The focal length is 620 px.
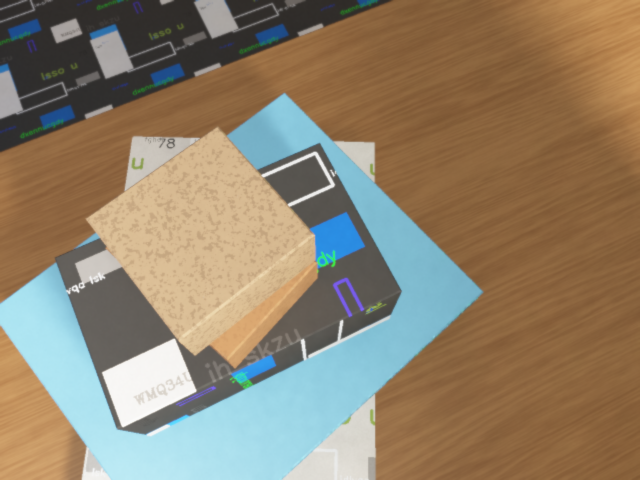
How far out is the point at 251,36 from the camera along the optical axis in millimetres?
1520

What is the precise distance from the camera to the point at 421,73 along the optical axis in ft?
1.45

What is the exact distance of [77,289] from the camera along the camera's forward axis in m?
0.28

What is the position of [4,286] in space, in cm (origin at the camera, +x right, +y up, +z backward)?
(-19.6, -2.9, -38.8)

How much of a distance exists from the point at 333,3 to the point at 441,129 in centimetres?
124.0

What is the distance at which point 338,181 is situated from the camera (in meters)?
0.30

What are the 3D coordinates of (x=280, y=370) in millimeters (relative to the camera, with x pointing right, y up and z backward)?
(-21, -68, -324)

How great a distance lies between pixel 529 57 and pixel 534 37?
0.02 meters

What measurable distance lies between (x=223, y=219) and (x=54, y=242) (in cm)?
21.0

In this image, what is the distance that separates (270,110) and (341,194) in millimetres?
109

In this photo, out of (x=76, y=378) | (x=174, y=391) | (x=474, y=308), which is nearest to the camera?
(x=174, y=391)

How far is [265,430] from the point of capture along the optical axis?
1.046 ft

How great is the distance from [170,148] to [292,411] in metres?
0.19

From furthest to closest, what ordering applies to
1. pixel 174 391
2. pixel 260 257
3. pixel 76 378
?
pixel 76 378, pixel 174 391, pixel 260 257

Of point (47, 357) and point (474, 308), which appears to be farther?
point (474, 308)

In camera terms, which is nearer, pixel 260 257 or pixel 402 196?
pixel 260 257

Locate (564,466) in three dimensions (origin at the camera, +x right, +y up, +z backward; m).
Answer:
(0.138, -0.128, -0.352)

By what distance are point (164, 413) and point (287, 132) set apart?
180 mm

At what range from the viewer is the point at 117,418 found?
26.5cm

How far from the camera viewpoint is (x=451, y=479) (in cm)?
35.0

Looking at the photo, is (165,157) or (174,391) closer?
(174,391)

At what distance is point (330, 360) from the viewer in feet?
1.09

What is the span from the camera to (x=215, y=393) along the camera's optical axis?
0.30 m
